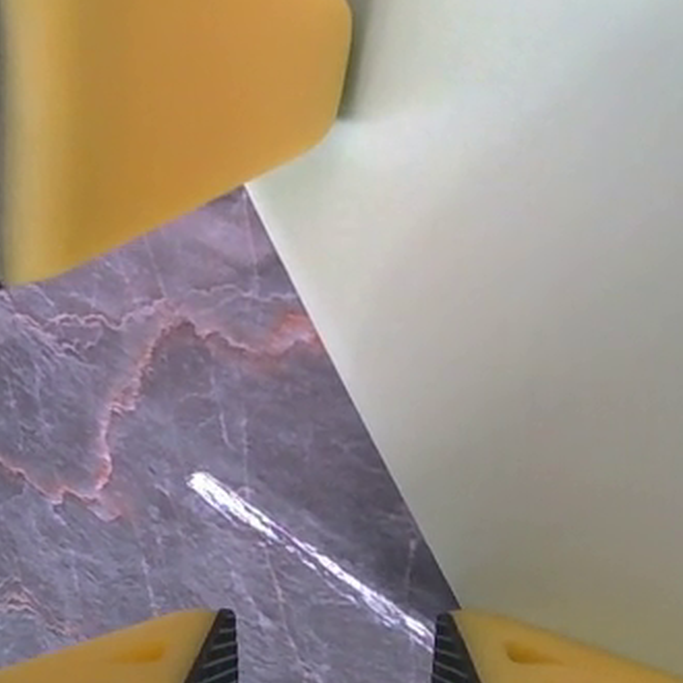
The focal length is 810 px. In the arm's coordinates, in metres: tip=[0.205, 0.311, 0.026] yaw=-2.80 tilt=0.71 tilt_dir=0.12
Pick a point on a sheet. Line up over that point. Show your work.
Sheet: at (638, 265)
Where the gripper would land: (396, 600)
Offset right in the picture ≈ 0.025 m
Offset up in the picture ≈ 0.046 m
Picture right, in the arm's axes = (cos(yaw), sin(yaw)) = (cos(-2.80), sin(-2.80)) = (-0.942, -0.335)
Picture up, in the arm's axes = (-sin(yaw), cos(yaw)) = (0.335, -0.942)
Move = offset right · picture right + offset up · picture up = 0.025 · (-0.942, -0.335) + 0.046 · (0.335, -0.942) = (-0.008, -0.052) m
New position = tip + move = (0.205, 0.311) + (-0.008, -0.052) = (0.197, 0.259) m
Distance to move = √((-0.008)² + (-0.052)²) = 0.053 m
Lined up before moving (within 0.02 m)? 0.053 ≥ 0.02, so no
